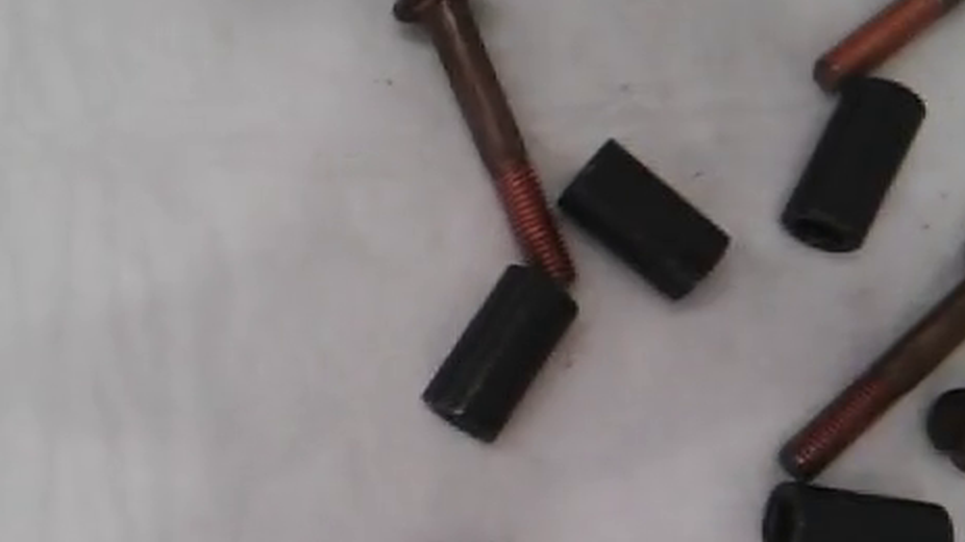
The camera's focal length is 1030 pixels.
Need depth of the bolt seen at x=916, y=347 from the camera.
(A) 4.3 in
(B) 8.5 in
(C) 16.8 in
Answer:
(B)
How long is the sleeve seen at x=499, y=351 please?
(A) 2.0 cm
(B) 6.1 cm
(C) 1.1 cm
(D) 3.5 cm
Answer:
(D)
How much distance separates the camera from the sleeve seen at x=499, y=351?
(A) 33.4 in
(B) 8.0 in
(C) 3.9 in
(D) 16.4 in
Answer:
(B)
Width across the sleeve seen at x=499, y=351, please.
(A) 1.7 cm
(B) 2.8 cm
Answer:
(A)
